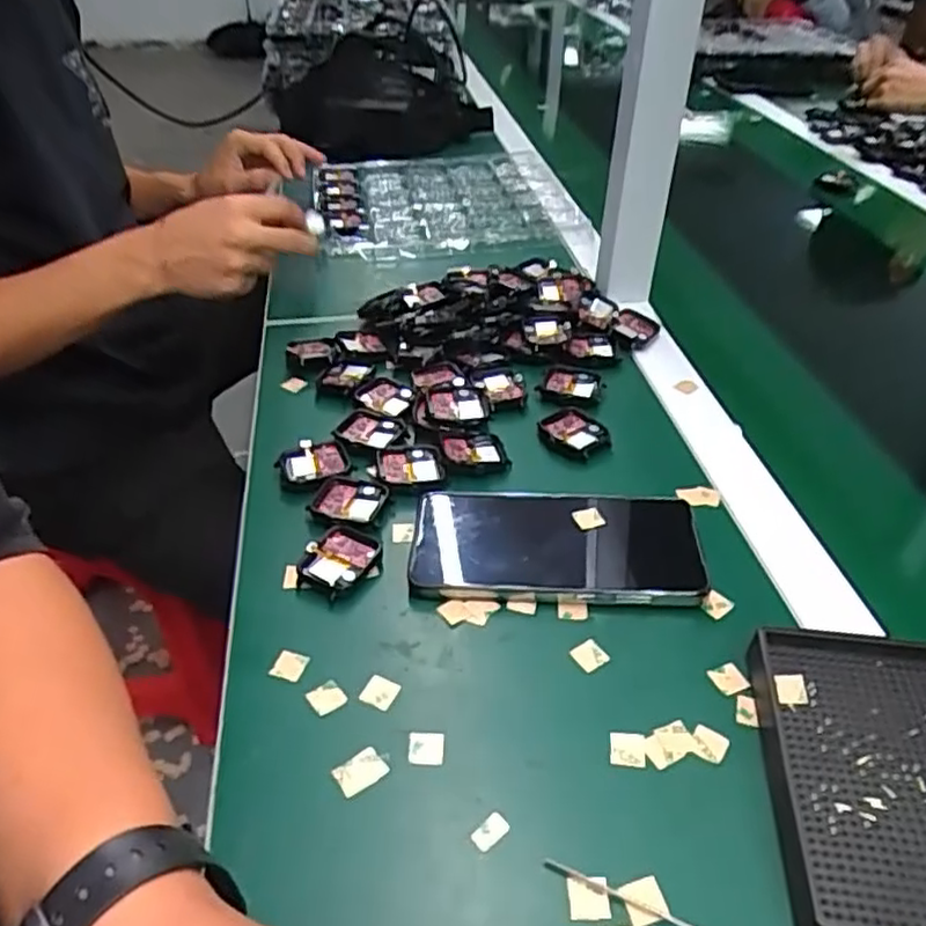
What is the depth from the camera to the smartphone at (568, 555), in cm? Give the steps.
Edges: (412, 543), (701, 553)
Physical size across the line of sight ≈ 16.6 cm
Size in pixels = sqrt((701 - 412)^2 + (553 - 543)^2) = 289 px
Focal length ≈ 760 px
Distance = focal length * physical size / size in pixels = 760 * 16.6 / 289 = 43.7 cm
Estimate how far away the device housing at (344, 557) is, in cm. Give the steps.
Edges: (298, 564), (380, 564)
Physical size across the line of sight ≈ 4.7 cm
Size in pixels = 380 - 298 = 82 px
Distance = focal length * physical size / size in pixels = 760 * 4.7 / 82 = 43.6 cm
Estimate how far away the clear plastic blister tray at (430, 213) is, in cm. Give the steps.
Edges: (320, 214), (566, 197)
Physical size across the line of sight ≈ 27.7 cm
Size in pixels = sqrt((566 - 320)^2 + (214 - 197)^2) = 247 px
Distance = focal length * physical size / size in pixels = 760 * 27.7 / 247 = 85.2 cm
